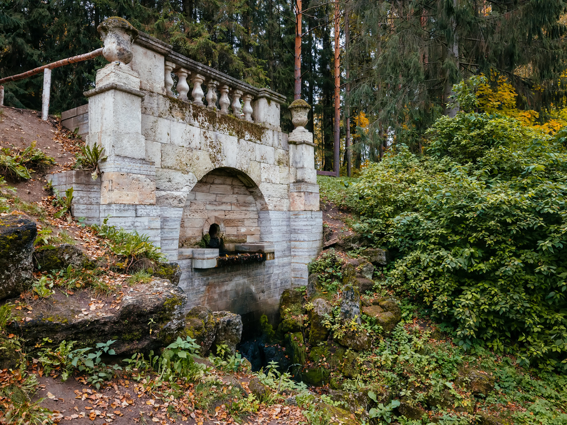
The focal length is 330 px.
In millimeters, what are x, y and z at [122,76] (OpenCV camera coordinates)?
(-2111, -1789, 4419)

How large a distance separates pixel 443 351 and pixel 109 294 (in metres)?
4.89

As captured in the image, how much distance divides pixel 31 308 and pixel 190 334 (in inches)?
72.0

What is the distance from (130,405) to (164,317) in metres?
0.86

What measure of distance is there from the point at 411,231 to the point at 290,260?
8.93ft

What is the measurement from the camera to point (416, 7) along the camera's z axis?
33.5ft

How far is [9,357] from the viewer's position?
2505 millimetres

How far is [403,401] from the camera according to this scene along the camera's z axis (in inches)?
183

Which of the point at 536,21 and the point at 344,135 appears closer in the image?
the point at 536,21

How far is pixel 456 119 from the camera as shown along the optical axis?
781 cm

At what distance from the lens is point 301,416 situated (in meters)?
3.62

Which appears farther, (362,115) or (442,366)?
(362,115)

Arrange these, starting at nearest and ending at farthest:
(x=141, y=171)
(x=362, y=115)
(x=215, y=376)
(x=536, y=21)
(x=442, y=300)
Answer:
(x=215, y=376), (x=141, y=171), (x=442, y=300), (x=536, y=21), (x=362, y=115)

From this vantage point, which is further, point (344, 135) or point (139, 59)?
point (344, 135)

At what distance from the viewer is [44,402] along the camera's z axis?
2393mm

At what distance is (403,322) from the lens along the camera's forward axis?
5872mm

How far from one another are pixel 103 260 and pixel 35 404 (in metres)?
1.69

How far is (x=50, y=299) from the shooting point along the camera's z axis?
2998 millimetres

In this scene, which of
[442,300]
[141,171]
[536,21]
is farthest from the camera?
[536,21]

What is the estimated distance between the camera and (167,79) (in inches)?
209

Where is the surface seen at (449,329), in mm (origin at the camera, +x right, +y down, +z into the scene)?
(2842, 1998, 5621)

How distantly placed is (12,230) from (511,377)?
6445mm

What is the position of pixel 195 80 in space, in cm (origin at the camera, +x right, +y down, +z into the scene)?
(-149, -226, 571)
